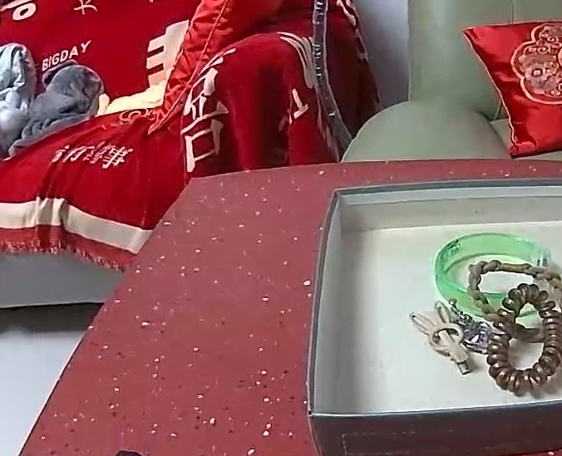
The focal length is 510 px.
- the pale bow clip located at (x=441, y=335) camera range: 25.9 cm
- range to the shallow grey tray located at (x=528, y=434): 18.3 cm
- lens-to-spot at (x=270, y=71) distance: 78.7 cm
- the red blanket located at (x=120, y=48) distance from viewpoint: 141.5 cm
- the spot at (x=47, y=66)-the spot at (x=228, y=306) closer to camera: the spot at (x=228, y=306)
